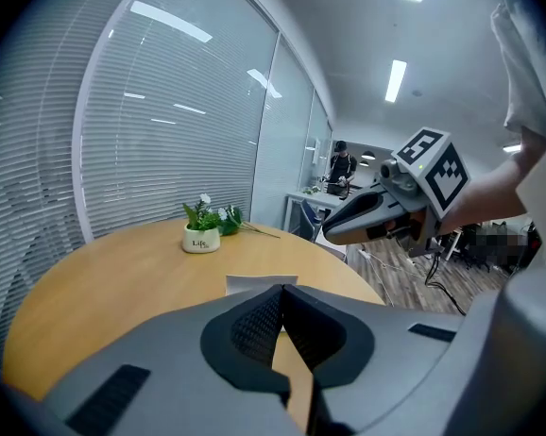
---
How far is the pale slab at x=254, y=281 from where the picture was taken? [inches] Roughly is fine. 12 inches
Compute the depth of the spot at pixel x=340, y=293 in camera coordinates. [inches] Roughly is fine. 14 inches
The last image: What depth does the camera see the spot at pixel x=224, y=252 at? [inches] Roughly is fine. 19 inches
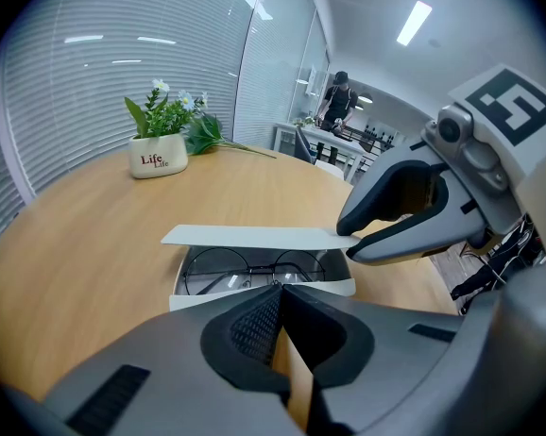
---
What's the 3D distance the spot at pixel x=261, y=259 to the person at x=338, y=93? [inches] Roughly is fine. 105 inches
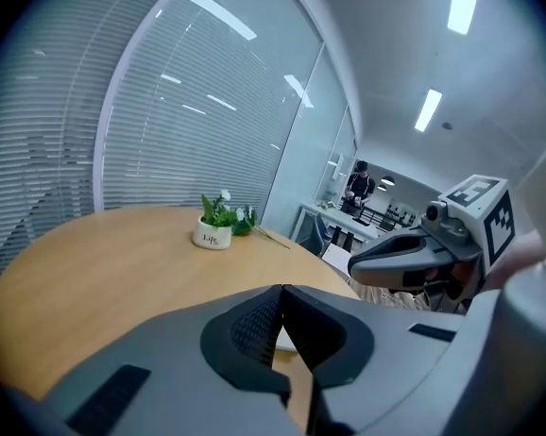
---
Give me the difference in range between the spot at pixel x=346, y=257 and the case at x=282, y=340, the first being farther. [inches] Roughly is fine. 35 inches
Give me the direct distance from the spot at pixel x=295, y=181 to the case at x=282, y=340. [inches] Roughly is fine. 58 inches
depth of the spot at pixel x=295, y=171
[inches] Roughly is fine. 57 inches
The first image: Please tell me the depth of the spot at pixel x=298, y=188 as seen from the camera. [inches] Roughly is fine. 88 inches
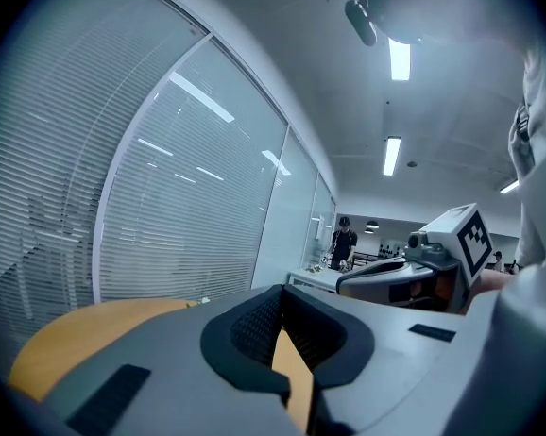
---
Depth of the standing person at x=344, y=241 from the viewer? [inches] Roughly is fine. 103 inches
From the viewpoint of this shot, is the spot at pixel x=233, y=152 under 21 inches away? no
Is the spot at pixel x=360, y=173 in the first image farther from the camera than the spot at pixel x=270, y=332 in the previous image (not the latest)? yes
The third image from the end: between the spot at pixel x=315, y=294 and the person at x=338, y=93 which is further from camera the person at x=338, y=93
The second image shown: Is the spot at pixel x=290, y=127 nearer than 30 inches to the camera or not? no
